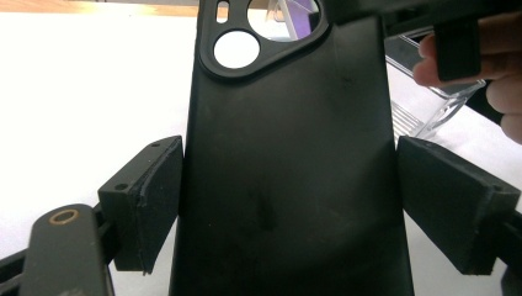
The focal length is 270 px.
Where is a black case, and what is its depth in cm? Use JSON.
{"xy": [291, 222], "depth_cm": 8.5}
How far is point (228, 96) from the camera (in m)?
0.096
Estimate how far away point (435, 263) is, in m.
0.189
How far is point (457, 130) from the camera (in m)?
0.336
